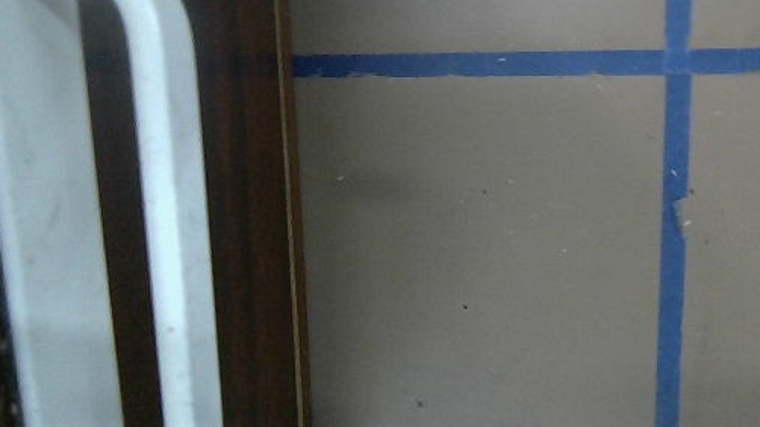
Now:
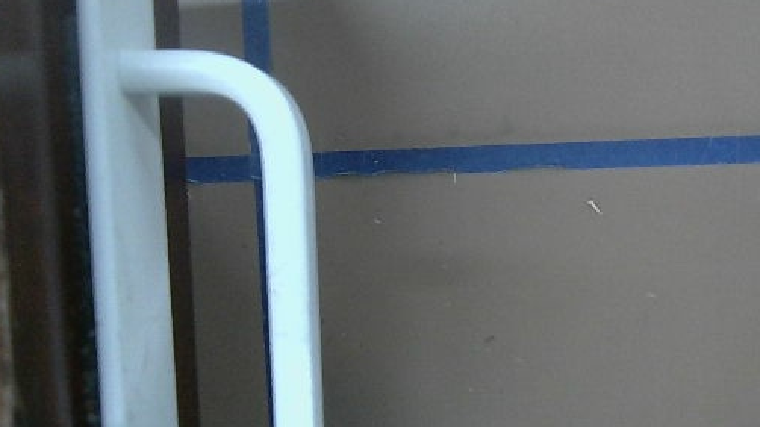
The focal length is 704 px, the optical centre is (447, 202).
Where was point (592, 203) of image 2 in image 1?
out of view
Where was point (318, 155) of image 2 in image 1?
[732, 50]
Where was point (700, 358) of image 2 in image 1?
out of view
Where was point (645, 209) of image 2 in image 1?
out of view
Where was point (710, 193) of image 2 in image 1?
out of view
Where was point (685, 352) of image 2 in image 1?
out of view
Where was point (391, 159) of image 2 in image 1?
out of view
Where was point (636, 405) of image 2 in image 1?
out of view
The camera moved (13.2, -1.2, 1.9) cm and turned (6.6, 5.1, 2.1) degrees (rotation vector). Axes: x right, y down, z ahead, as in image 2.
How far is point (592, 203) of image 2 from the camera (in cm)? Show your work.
Match in image 1: out of view, so can't triangulate
Estimated depth ≈ 25.7 cm
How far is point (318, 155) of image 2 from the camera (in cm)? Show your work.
Match in image 1: (732, 50)
Lens distortion: small
Without the rotation = (732, 50) rotated by (-6.6, -5.1, -2.1) degrees = (653, 128)
Parallax in x = 653 − 318 = 335 px
Pixels from centre = 653 − 447 = 206 px
Depth = (focal length × move right − pixels from centre × move ahead) ÷ parallax = (704 × 13.2 − 206 × 1.9) ÷ 335 = (9292.8 − 391.4) ÷ 335 = 8901.4 ÷ 335 = 26.6 cm
